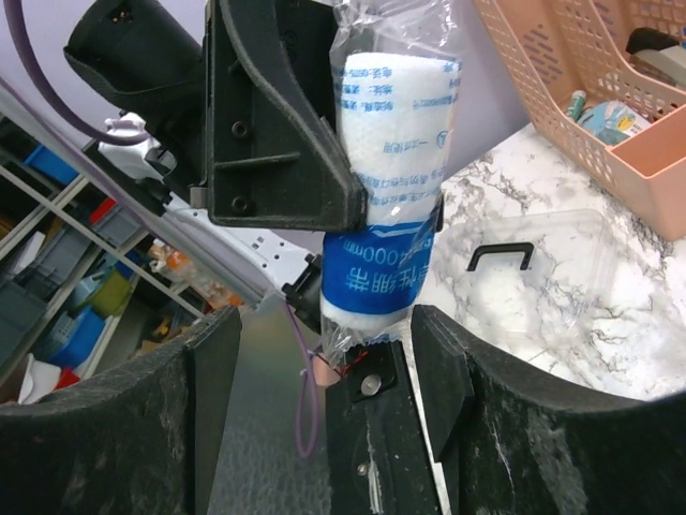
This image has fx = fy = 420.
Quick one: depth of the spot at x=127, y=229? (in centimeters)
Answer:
about 235.9 cm
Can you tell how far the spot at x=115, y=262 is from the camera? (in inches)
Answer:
about 96.7 in
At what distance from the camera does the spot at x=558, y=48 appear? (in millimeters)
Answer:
about 589 mm
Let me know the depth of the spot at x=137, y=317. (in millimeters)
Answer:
about 2686 mm
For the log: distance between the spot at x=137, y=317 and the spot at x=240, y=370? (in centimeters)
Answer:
about 224.7 cm
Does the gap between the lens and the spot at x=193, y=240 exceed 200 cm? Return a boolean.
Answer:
false
